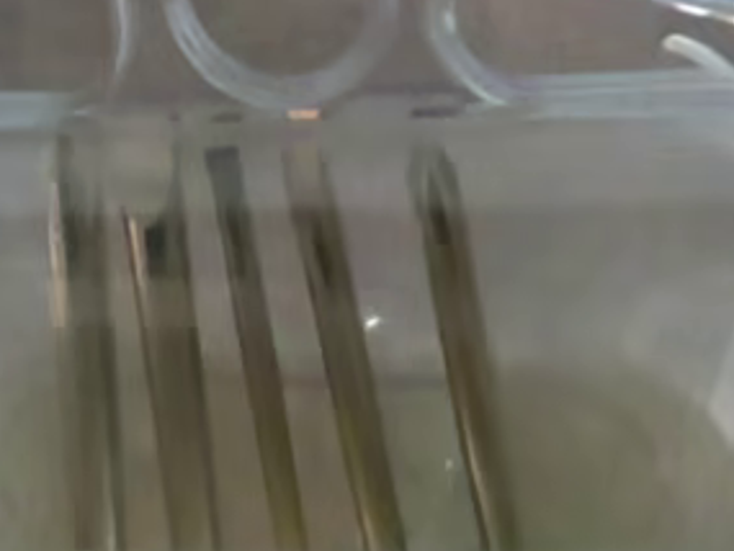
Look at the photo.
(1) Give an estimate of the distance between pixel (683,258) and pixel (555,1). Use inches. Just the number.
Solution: 2.5
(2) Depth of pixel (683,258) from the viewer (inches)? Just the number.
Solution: 7.5
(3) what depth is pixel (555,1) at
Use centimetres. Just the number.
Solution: 17.8
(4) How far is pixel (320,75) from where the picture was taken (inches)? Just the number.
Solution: 7.1
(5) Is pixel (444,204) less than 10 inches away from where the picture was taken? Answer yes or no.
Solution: yes
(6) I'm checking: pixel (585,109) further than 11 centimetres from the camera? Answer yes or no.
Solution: yes
